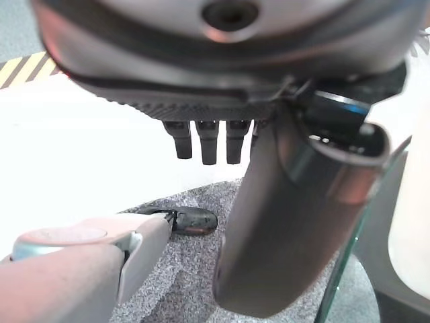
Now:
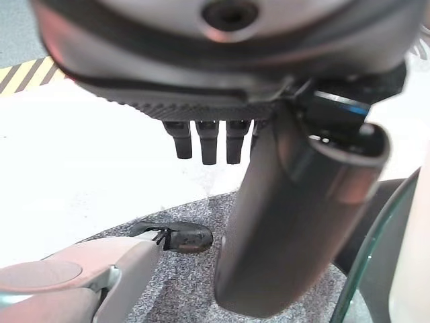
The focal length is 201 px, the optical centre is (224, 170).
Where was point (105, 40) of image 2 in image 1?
on the gripper
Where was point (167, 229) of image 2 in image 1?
[175, 211]
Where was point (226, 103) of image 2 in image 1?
on the gripper
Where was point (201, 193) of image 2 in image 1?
[206, 180]
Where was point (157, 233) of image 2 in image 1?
[165, 214]
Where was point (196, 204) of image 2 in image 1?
[201, 189]
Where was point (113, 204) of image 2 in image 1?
[121, 189]
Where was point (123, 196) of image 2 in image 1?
[131, 182]
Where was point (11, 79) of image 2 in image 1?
[20, 69]
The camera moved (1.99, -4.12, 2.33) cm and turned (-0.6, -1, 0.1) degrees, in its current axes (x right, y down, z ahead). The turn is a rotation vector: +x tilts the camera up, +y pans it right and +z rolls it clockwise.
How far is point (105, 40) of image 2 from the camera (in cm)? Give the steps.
In image 1: it moves with the camera, so can't triangulate
Depth by eye ≈ 4.7 cm
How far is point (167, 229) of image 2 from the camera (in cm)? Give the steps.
In image 1: (175, 211)
Lens distortion: small
Without the rotation = (175, 211) rotated by (0.6, 1, -0.1) degrees = (179, 209)
Disparity in y = 209 - 229 = -20 px
Pixels from centre = 209 - 170 = 39 px
Depth = (focal length * move down - pixels from centre * move ahead) / disparity = (201 * (-4.12) - 39 * 2.33) / (-20) = (-828.12 - 90.87) / (-20) = -918.99 / (-20) = 45.9 cm
